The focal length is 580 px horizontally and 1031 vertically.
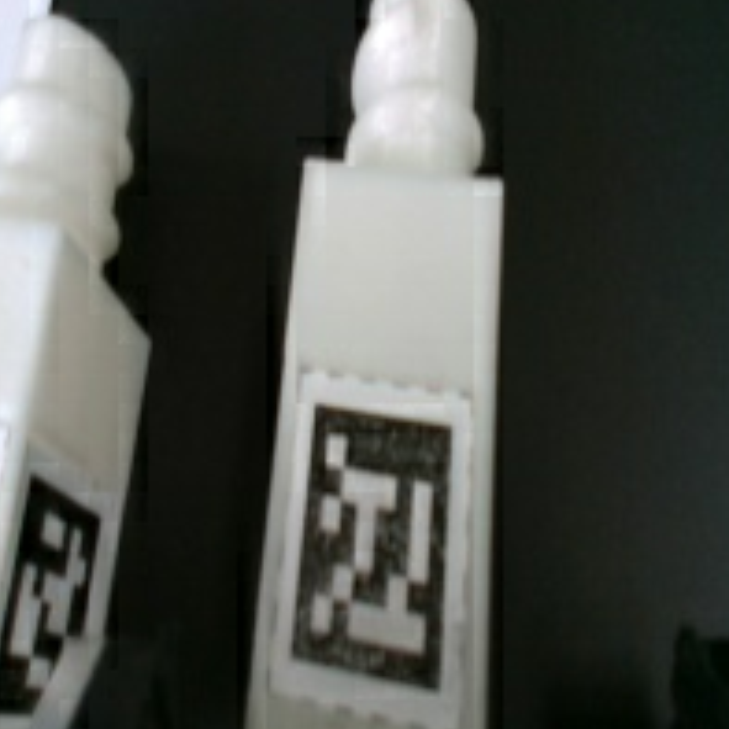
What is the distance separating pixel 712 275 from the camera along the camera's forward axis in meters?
0.108

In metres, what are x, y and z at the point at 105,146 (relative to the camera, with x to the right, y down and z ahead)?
(-0.047, -0.022, 0.109)

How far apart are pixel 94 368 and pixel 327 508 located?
0.157 ft

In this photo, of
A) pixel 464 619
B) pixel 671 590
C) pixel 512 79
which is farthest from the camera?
pixel 512 79

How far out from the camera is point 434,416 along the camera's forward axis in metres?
0.078

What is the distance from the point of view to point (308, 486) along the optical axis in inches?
3.12

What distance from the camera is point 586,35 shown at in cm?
12.1

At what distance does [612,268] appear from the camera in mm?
111

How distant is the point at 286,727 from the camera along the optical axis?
0.074m

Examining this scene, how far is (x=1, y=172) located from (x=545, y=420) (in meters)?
0.098

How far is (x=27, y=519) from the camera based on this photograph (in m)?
0.089

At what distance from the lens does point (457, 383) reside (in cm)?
7.9

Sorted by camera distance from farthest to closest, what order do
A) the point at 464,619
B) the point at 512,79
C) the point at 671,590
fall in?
the point at 512,79 > the point at 671,590 > the point at 464,619

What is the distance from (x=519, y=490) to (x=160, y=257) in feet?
0.253

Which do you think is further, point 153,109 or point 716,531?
point 153,109

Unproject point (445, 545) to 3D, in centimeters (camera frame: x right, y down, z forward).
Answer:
(1.0, 1.3, 7.5)

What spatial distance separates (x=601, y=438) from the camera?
105mm

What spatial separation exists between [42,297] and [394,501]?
2.20 inches

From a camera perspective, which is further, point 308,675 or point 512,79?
point 512,79

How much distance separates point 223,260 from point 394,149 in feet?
0.148

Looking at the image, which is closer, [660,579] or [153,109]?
[660,579]

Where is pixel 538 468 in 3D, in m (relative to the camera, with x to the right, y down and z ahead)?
(0.032, 0.011, 0.105)

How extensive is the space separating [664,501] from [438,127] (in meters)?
0.055
